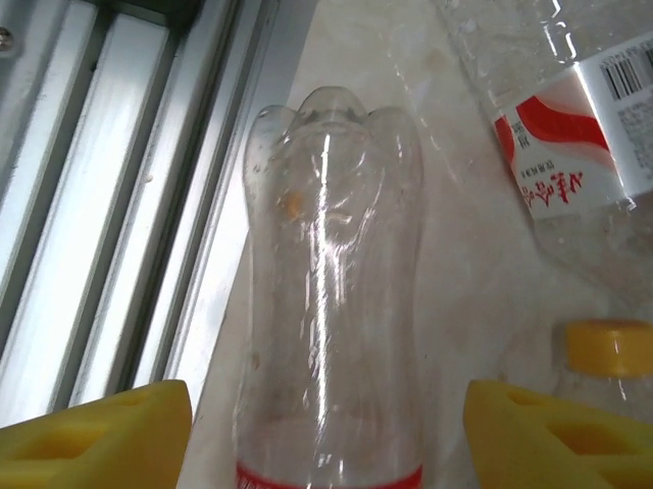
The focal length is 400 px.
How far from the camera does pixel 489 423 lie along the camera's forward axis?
0.265 feet

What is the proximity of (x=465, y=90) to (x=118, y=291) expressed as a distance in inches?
6.97

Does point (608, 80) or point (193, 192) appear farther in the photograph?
point (193, 192)

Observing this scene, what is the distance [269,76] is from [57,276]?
0.120m

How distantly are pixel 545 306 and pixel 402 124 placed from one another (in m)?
0.107

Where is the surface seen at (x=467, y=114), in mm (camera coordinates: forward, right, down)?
(187, 66, -63)

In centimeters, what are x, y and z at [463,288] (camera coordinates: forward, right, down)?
(18.1, 6.2, 1.8)

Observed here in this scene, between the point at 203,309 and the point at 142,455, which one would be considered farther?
the point at 203,309

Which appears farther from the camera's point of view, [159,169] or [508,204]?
[508,204]

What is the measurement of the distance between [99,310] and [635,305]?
242 millimetres

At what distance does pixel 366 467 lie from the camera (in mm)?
117

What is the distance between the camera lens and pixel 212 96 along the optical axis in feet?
0.570

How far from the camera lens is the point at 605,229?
0.165 m

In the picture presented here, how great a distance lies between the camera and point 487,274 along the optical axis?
183mm

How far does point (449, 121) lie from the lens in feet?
0.608

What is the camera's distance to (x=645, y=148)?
0.129 m

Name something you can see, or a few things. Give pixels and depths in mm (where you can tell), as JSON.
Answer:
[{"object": "clear red-labelled bottle", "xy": [327, 306]}, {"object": "rail", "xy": [123, 203], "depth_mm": 163}]

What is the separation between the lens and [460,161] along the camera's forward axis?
7.28 inches
